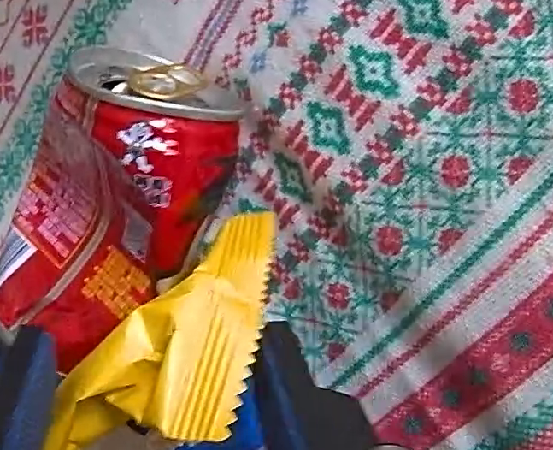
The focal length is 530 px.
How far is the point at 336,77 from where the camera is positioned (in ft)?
0.470

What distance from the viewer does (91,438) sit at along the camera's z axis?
0.109m

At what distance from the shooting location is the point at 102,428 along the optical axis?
0.109 metres

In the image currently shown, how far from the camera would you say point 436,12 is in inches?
5.08

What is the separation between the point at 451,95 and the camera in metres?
0.129

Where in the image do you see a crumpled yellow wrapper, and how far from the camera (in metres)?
(172, 355), 0.102 metres

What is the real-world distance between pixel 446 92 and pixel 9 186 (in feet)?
0.535

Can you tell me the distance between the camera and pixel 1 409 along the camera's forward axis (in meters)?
0.086

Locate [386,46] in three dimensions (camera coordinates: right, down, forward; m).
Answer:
(0.027, -0.041, 0.136)

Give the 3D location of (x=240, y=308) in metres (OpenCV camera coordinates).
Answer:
(-0.006, 0.015, 0.109)

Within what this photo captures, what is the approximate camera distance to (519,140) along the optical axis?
123 millimetres

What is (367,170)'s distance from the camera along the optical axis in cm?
14.1

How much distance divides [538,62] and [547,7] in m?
0.012

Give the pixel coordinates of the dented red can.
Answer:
[125,201]

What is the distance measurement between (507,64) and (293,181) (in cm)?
6.1
